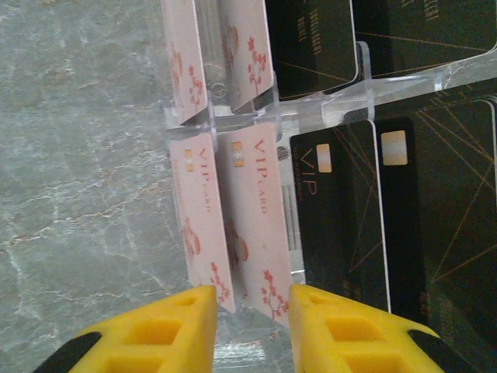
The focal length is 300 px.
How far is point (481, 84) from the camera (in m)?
0.08
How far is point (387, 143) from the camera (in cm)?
9.7
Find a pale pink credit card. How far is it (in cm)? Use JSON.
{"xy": [247, 158], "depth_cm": 13.0}
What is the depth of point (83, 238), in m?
0.18
